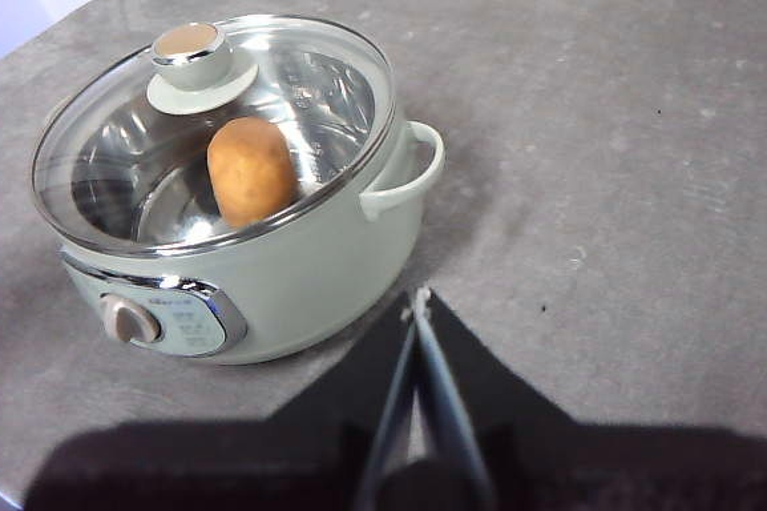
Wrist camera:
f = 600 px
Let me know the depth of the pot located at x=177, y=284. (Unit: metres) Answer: 0.333 m.
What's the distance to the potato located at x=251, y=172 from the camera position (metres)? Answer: Estimated at 0.412 m.
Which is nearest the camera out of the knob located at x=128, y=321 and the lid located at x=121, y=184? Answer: The knob, it seems.
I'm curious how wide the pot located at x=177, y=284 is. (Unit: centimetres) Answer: About 23.8 cm across.
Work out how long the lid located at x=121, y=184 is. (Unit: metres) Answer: I'd put the lid located at x=121, y=184 at 0.233 m.
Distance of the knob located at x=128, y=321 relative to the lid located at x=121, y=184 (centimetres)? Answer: Around 13.0 cm.
